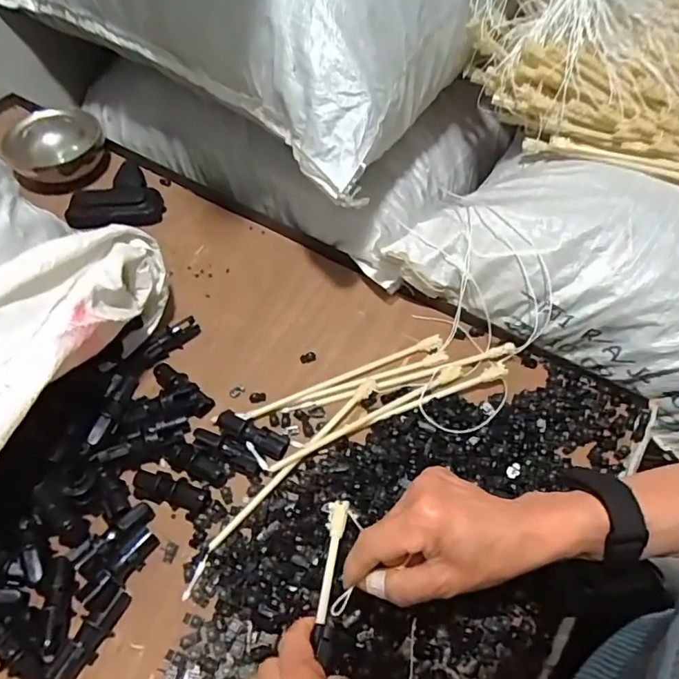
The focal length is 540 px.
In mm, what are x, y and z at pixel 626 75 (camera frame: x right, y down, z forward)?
(296, -271, 553)

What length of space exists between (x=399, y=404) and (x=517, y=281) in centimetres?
17.0

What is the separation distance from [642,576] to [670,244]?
1.077 feet

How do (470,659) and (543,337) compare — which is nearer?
(470,659)

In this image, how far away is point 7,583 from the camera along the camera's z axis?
0.424 m

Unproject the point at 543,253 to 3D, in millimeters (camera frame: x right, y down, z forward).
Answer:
(199, -83, 521)

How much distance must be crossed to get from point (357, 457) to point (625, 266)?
313 millimetres

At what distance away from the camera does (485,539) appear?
0.307 m

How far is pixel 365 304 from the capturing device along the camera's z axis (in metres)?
0.590

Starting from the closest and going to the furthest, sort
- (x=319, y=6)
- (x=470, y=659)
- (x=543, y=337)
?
(x=470, y=659)
(x=319, y=6)
(x=543, y=337)

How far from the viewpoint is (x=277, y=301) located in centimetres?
60.3

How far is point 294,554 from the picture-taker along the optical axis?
1.375 feet

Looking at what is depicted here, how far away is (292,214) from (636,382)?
418 millimetres

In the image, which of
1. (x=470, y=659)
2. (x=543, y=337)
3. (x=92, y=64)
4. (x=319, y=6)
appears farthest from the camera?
(x=92, y=64)

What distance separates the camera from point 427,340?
54.9cm

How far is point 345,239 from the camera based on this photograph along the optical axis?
60.2 cm

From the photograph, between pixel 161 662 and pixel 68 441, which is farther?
pixel 68 441

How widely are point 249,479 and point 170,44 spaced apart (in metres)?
0.431

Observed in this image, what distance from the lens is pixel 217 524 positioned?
0.452m

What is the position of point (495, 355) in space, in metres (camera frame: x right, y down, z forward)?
(0.154, 0.016, 0.528)

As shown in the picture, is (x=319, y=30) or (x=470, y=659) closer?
(x=470, y=659)

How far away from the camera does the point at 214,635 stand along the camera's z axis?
15.72 inches

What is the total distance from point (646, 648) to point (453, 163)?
57.9 centimetres
